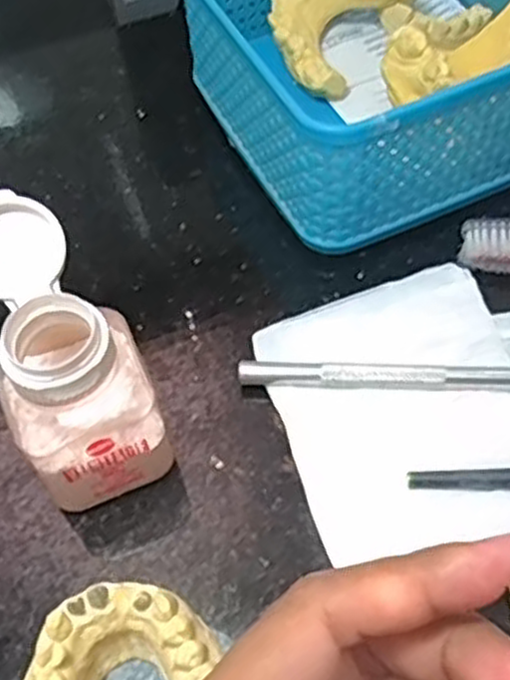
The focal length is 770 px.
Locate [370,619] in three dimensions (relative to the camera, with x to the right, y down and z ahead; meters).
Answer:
(0.023, 0.055, 0.154)

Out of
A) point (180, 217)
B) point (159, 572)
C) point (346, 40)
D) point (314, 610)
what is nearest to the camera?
point (314, 610)

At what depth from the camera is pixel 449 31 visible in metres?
0.33

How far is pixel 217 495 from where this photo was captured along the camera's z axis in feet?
0.81

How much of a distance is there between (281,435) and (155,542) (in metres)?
0.05

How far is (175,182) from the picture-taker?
31.9 cm

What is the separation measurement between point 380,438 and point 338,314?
0.149 ft

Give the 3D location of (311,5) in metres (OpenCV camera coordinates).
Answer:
(0.024, -0.145, 0.336)

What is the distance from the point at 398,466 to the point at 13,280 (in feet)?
0.43

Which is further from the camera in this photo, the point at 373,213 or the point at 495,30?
the point at 495,30

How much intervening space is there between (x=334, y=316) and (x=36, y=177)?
0.15 m

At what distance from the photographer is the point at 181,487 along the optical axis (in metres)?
0.25

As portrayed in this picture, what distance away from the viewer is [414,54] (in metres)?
0.29

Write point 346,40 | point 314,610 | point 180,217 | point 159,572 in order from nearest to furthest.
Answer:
point 314,610, point 159,572, point 180,217, point 346,40

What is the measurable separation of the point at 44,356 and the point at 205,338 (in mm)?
63

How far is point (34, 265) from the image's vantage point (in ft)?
0.70

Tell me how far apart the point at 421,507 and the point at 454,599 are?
84 millimetres

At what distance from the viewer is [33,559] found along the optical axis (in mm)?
236

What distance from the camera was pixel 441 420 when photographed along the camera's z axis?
0.25 m

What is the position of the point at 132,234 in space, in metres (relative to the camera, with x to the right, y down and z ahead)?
(-0.049, -0.042, 0.307)

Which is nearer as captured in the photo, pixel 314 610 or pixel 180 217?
pixel 314 610

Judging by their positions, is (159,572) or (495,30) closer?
(159,572)

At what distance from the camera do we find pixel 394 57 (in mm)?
295
